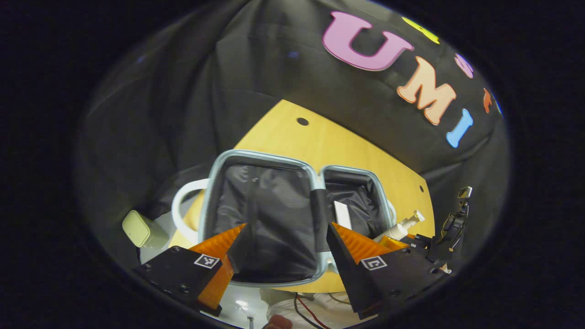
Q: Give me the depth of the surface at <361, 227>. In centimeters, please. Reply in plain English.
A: The camera sees the surface at <361, 227> at a depth of 35 centimeters.
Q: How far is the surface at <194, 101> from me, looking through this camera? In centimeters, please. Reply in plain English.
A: The surface at <194, 101> lies at roughly 47 centimeters from the camera.
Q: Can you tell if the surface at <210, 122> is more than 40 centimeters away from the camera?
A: Yep.
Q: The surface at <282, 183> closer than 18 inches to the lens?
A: Yep.
